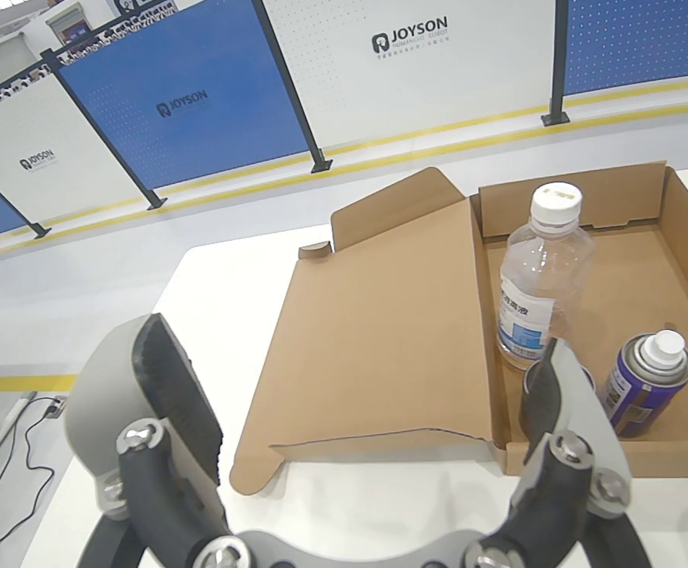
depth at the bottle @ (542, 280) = 25.8 centimeters
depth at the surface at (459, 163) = 210.3 centimeters
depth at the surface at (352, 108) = 233.7 centimeters
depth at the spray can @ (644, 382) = 22.5 centimeters
